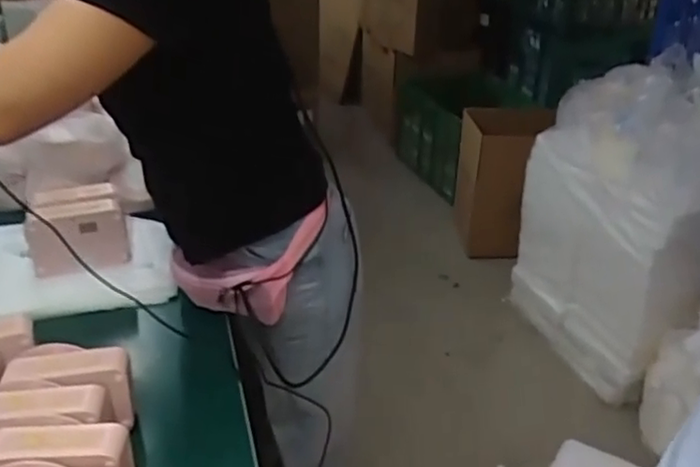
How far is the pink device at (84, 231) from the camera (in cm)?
99.6
